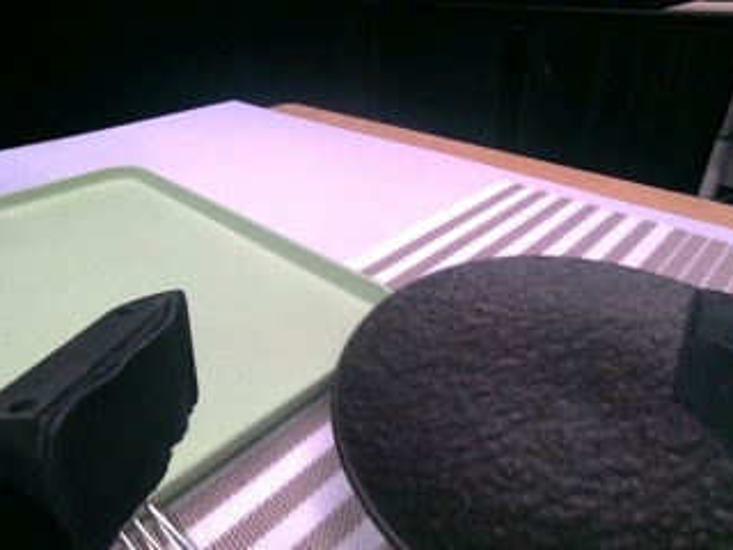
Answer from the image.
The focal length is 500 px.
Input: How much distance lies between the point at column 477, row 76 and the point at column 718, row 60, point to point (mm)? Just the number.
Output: 685
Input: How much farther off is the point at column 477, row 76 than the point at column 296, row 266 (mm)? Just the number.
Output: 1244
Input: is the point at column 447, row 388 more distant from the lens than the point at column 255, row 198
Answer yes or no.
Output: No
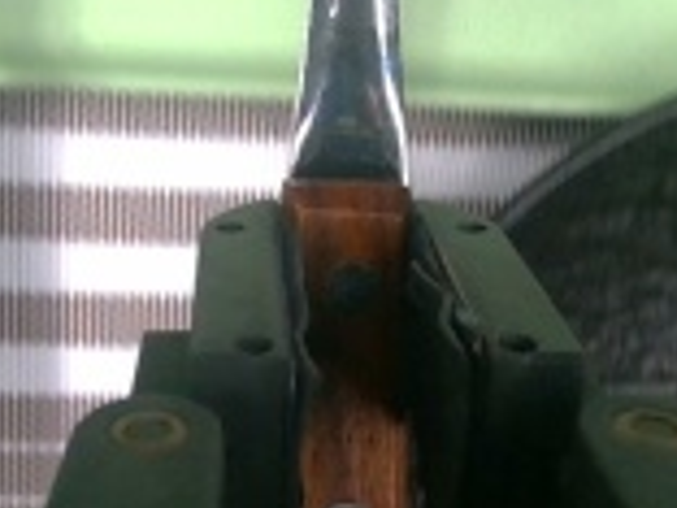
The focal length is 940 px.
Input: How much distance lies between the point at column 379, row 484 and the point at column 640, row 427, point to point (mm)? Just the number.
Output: 33
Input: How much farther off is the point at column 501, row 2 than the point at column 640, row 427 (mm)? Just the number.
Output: 120
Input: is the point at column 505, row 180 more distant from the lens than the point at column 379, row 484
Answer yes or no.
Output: Yes
